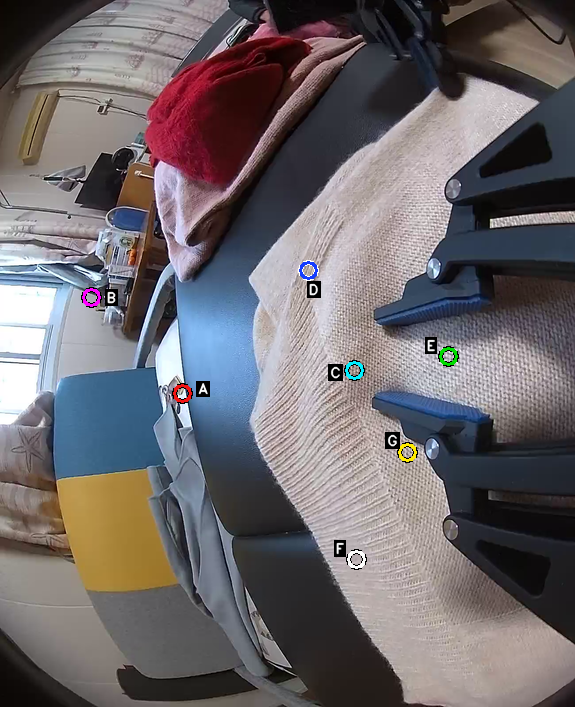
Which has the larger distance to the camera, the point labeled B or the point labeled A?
point labeled B
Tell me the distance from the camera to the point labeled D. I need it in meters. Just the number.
0.157
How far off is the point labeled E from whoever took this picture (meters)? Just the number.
0.097
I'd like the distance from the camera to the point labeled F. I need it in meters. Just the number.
0.117
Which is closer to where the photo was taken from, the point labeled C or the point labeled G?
point labeled G
